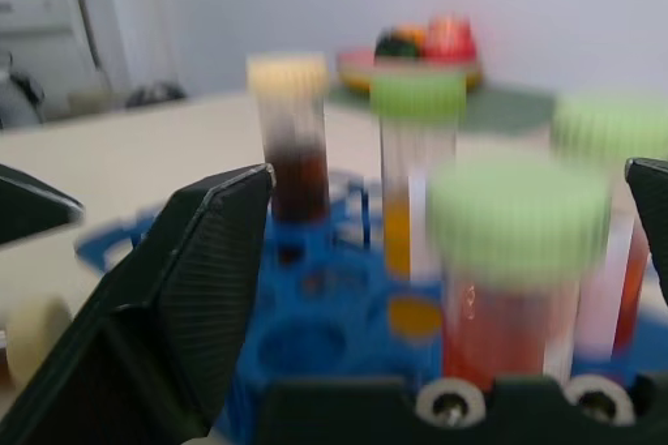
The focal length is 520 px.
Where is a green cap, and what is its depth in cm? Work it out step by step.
Location: (523, 221)
Edge pixels: (427, 221), (608, 221)
Size in the image = 608 - 427 = 181 px
Real size ≈ 3.1 cm
Distance from the camera = focal length × real size / size in the image = 520 × 3.1 / 181 = 8.9 cm
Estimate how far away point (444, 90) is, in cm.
17.2
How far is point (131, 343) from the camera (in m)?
0.059
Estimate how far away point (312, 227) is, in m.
0.234
